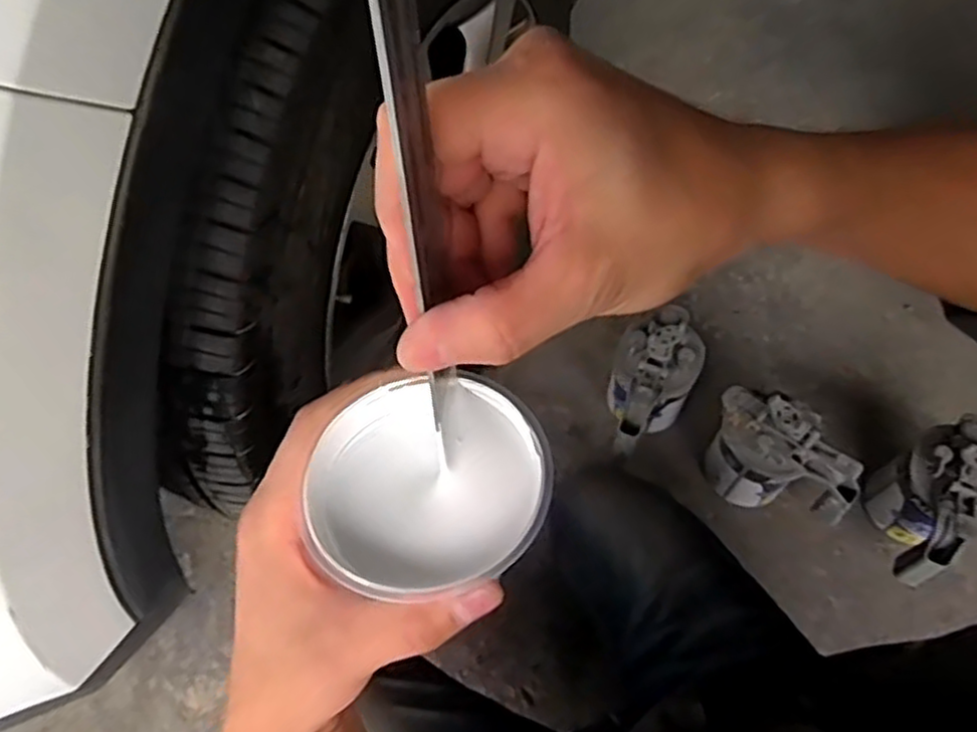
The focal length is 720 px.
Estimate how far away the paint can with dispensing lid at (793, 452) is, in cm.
90.7
